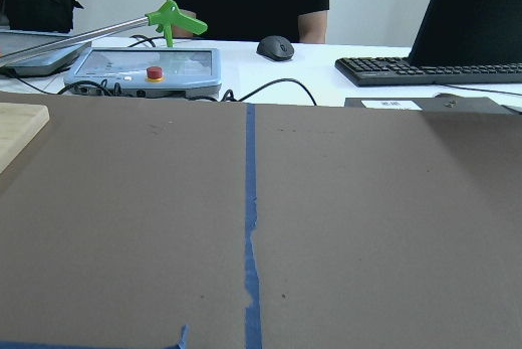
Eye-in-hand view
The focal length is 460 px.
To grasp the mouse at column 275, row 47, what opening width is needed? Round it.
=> about 9 centimetres
